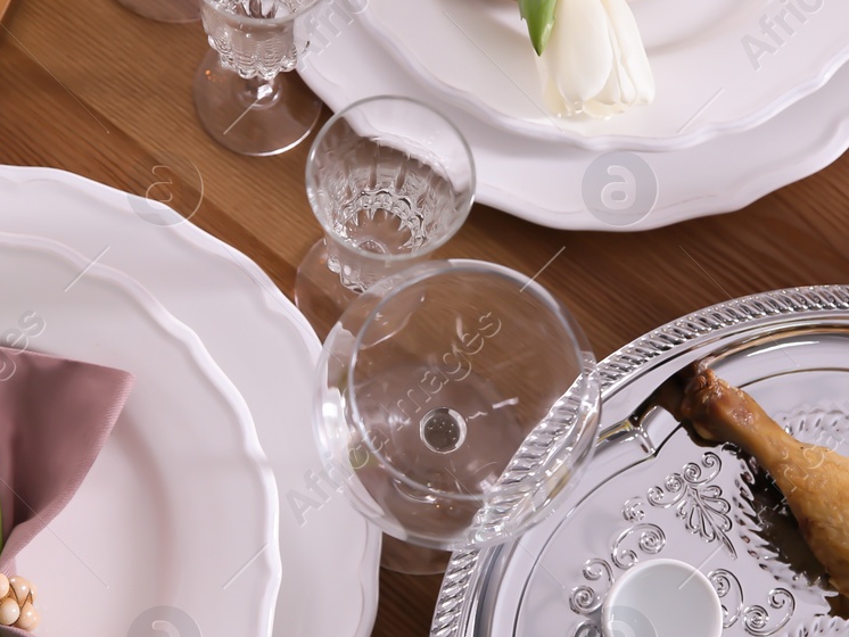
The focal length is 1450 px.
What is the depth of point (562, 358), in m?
0.54
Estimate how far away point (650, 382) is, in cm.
59.2
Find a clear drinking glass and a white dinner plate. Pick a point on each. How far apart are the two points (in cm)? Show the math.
Clear drinking glass: pixel (455, 404), depth ~ 56.0 cm
White dinner plate: pixel (306, 531), depth ~ 56.5 cm
Gap in the image plane ~ 7.6 cm
Depth gap = 56.5 - 56.0 = 0.5 cm
Total distance = sqrt(gap in the image plane**2 + depth gap**2) = sqrt(7.6**2 + 0.5**2) = 7.6 cm
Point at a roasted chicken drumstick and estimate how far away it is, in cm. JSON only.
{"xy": [830, 502], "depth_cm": 57.4}
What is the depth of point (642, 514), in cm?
59.0
